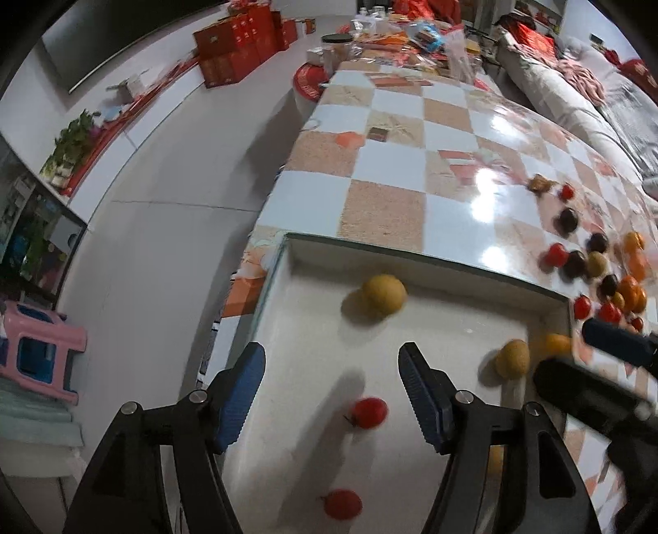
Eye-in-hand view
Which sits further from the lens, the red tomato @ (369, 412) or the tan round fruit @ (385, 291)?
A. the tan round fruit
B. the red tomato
A
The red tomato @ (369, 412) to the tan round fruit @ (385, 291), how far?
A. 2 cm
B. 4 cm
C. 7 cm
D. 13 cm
C
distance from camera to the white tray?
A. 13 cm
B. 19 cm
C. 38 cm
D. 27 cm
A
